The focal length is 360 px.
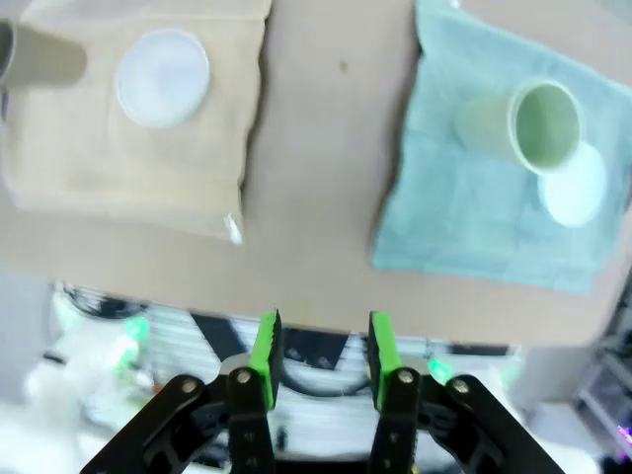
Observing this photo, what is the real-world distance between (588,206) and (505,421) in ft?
1.517

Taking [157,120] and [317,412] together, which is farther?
[317,412]

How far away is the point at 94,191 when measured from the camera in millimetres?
418

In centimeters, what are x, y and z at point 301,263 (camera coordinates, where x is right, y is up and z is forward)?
(-2.6, -2.5, 47.9)

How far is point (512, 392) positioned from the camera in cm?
173.6

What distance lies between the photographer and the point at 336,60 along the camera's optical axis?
1.302 feet

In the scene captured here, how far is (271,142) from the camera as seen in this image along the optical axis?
1.402 ft

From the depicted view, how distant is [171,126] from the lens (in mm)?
407

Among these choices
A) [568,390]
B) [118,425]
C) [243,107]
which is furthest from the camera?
[568,390]

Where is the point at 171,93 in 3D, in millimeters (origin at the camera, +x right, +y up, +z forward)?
(-167, 169, 353)

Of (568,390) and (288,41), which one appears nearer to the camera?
(288,41)

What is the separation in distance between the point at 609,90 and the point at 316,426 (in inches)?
34.80

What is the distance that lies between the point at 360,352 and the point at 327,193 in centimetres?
37.5

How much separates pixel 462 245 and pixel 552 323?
0.264 metres

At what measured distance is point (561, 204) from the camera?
0.404m

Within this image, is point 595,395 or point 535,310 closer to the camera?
point 535,310

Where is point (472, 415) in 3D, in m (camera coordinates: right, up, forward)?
(0.045, -0.051, 0.092)

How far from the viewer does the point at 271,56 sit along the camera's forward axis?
0.393m

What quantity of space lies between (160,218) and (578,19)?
2.269ft

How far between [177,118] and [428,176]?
310mm

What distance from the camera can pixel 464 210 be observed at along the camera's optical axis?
45.1 cm

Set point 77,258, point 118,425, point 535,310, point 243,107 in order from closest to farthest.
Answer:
point 243,107 < point 77,258 < point 535,310 < point 118,425

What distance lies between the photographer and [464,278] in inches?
19.44
